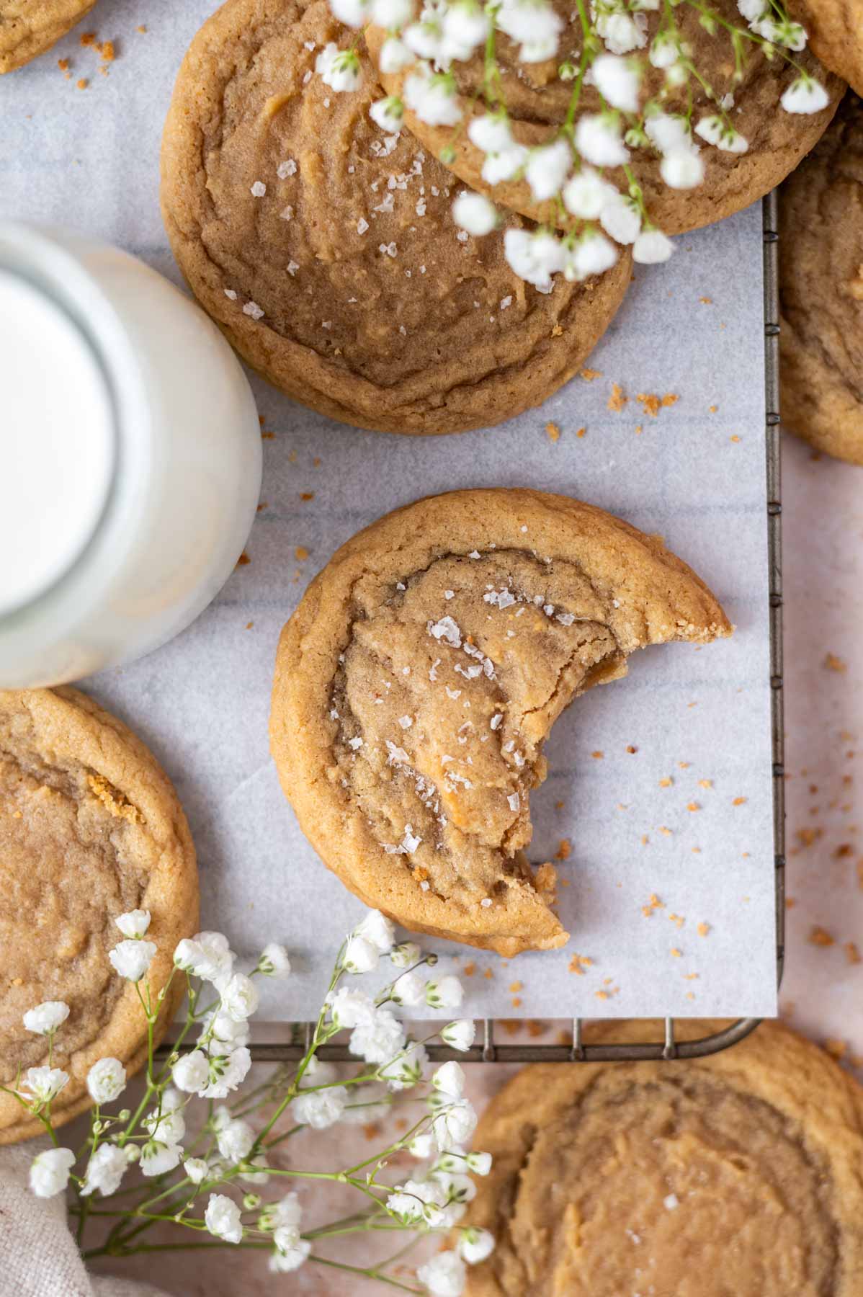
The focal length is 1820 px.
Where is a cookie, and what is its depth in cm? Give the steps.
Pixel: (462, 695)
Edge pixels: (356, 894), (562, 497)
Size in pixels = √((562 − 356)² + (894 − 497)²) = 447 px
Physical size ≈ 8.2 cm
Distance from the camera = focal length × physical size ÷ size in pixels = 1820 × 8.2 ÷ 447 = 33.4 cm
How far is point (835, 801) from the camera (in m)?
0.388
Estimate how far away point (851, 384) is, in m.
0.365
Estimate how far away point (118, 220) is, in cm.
34.4
